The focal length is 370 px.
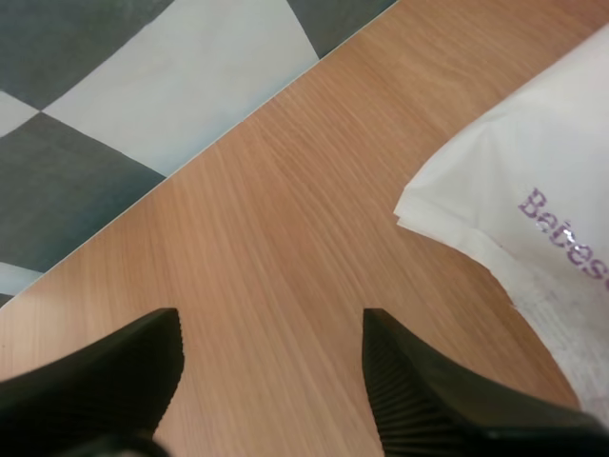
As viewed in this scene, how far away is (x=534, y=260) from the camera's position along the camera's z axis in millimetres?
116

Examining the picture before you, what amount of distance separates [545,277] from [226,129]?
0.759 feet

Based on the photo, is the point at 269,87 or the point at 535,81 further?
the point at 269,87

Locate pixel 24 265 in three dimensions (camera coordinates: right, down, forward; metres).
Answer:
(-0.251, 0.033, 0.320)

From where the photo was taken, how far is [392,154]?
209 mm

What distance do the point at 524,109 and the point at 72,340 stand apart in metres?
0.323

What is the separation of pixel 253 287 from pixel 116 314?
12.0 cm

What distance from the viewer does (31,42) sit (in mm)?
192

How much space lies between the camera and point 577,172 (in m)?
0.103

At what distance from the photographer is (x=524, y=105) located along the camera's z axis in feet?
0.384

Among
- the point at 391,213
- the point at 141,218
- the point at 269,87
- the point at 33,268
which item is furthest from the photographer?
the point at 33,268

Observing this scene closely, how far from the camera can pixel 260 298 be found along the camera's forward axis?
0.711ft

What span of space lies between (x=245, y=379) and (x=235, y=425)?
0.023 m

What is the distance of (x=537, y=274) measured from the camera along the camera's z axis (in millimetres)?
117

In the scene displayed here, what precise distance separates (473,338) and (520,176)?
3.08 inches

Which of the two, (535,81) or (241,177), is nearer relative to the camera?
(535,81)

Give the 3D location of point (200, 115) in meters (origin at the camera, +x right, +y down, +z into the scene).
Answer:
(-0.079, -0.080, 0.263)

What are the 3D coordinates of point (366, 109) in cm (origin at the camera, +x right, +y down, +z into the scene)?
(3.4, -7.4, 22.9)

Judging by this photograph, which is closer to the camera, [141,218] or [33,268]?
[141,218]

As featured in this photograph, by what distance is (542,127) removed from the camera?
0.365 feet

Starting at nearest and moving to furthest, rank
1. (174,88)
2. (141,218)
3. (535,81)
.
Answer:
(535,81) < (174,88) < (141,218)

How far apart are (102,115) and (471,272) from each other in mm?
239

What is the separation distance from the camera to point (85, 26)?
195mm
